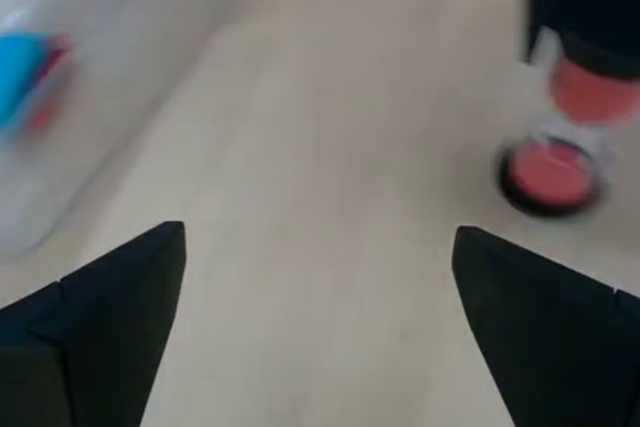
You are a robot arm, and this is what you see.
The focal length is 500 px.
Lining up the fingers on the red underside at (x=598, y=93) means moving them 9.1 centimetres right and 2.3 centimetres up.
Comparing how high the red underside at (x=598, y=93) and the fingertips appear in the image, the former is higher.
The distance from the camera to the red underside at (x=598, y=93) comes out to 15.1 centimetres.
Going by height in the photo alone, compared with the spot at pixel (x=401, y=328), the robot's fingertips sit higher.
